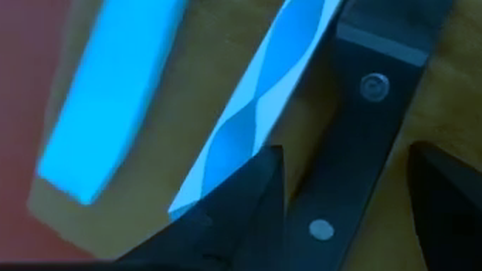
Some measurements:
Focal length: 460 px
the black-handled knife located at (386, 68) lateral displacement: right 0.6 cm
